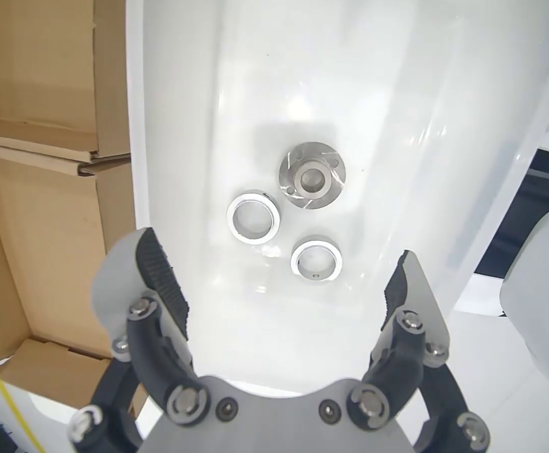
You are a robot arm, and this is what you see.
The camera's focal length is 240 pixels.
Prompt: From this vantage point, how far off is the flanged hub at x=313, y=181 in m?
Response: 0.196

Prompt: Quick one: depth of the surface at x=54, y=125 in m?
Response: 0.222

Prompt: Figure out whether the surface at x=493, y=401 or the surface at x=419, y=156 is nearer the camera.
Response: surface at x=419, y=156

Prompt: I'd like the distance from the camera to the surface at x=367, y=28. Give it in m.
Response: 0.174

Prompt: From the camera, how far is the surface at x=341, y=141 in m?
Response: 0.202

